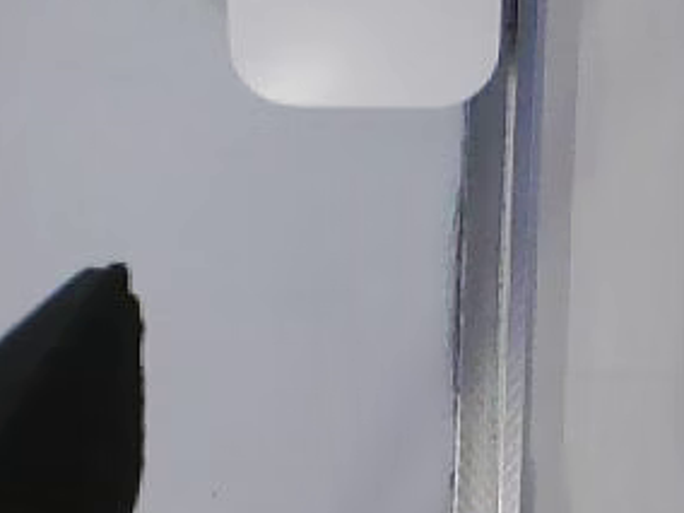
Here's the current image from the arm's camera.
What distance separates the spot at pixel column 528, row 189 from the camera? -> ~12 inches
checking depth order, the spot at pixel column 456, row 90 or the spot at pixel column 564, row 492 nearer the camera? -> the spot at pixel column 456, row 90
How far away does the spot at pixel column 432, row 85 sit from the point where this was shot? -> ~10 inches
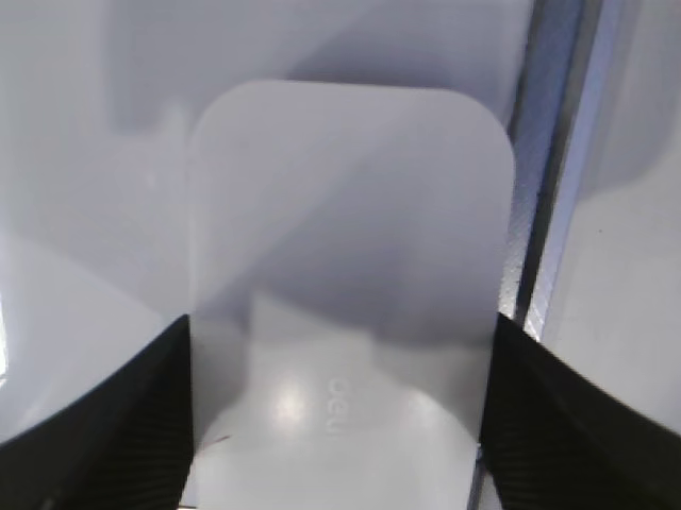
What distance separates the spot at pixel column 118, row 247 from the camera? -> ~5 inches
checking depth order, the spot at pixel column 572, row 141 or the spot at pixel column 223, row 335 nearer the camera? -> the spot at pixel column 223, row 335
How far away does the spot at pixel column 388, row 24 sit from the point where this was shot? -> ~5 inches
